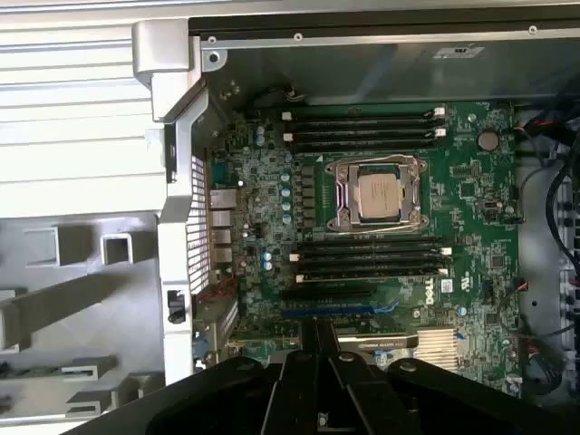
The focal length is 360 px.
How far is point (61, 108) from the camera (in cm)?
37.9
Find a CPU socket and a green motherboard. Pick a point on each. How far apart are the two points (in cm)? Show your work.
CPU socket: at (377, 189), depth ≈ 35.0 cm
Green motherboard: at (363, 278), depth ≈ 35.6 cm
Difference in the image plane ≈ 8.9 cm
Depth difference = 35.6 - 35.0 = 0.6 cm
Straight-line distance = sqrt(difference in the image plane^2 + depth difference^2) = sqrt(8.9^2 + 0.6^2) = 8.9 cm
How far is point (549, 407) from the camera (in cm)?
36.1
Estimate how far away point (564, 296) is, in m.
0.356
